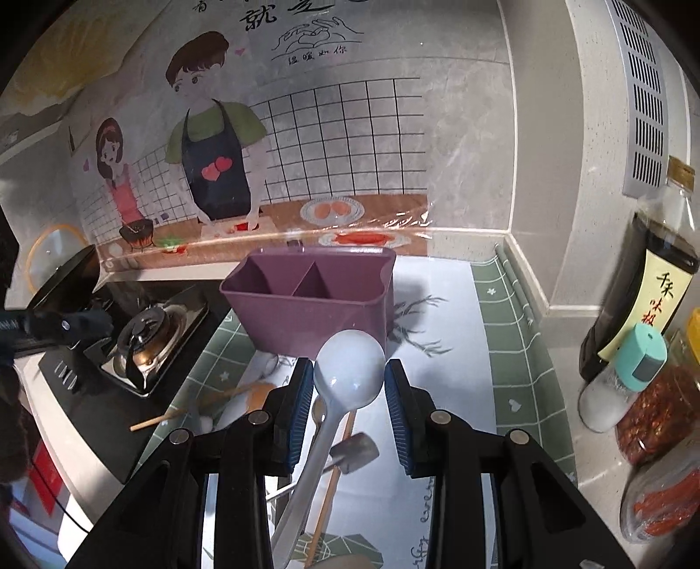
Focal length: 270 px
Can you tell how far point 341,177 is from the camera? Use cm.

41.6 centimetres

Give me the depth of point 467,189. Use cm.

37.8 centimetres

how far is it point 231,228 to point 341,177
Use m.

0.269 metres

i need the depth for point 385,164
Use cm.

38.6 centimetres

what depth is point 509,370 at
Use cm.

26.0 centimetres

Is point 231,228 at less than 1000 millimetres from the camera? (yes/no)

Yes

